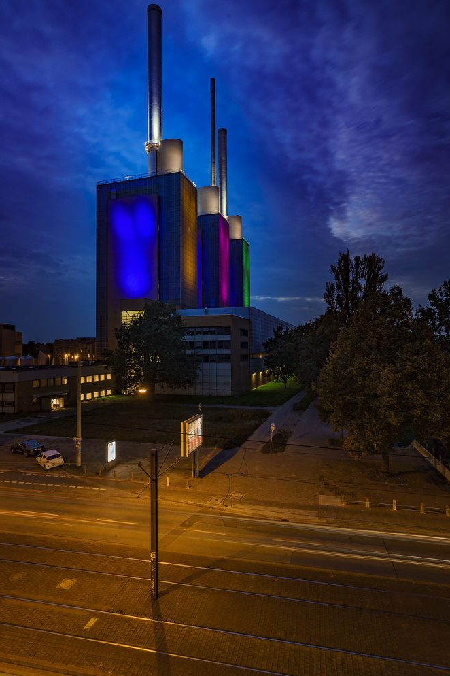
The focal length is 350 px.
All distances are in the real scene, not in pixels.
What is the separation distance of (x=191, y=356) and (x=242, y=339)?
1300 cm

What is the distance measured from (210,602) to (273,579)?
2.47 m

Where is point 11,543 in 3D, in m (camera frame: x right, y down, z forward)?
(-9.19, 8.90, 14.85)

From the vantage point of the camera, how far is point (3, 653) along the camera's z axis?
29.5 ft

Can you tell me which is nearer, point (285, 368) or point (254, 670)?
point (254, 670)

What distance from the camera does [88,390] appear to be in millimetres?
58636

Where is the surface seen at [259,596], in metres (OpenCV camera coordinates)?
(1.13, 8.54, 11.19)

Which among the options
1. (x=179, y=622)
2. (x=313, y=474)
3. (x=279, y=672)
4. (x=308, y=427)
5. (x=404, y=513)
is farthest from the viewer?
(x=308, y=427)

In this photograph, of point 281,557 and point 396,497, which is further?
point 396,497

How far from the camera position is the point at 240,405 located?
175 feet

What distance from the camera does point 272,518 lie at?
17.8m

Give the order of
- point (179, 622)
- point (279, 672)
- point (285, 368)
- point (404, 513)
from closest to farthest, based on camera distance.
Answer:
1. point (279, 672)
2. point (179, 622)
3. point (404, 513)
4. point (285, 368)

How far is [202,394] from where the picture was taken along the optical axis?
64.2 metres

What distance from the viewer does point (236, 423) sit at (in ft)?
133

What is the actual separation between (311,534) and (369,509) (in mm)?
4729

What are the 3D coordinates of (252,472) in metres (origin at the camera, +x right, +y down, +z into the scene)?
(1.97, 9.68, 24.39)

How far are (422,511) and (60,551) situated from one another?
17.7 metres

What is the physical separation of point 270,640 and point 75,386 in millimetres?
50443

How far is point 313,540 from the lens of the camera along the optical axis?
15236 mm

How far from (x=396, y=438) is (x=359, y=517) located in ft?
21.6

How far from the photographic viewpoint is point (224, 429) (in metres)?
37.4

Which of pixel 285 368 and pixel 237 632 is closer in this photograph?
pixel 237 632

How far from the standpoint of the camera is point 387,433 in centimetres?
2075
